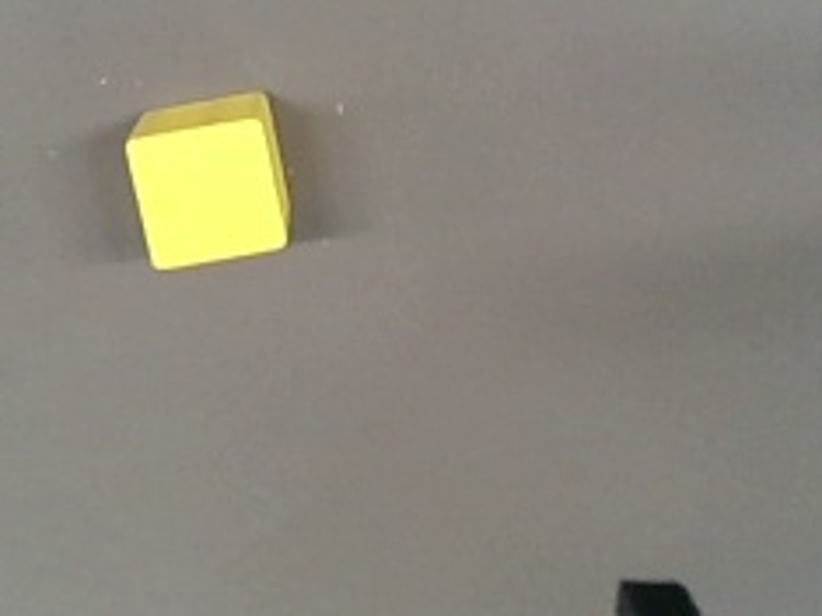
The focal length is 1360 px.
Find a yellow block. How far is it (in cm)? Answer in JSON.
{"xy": [211, 183], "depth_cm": 47.8}
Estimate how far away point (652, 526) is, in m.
0.565
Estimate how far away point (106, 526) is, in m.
0.563
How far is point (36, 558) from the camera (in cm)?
56.7
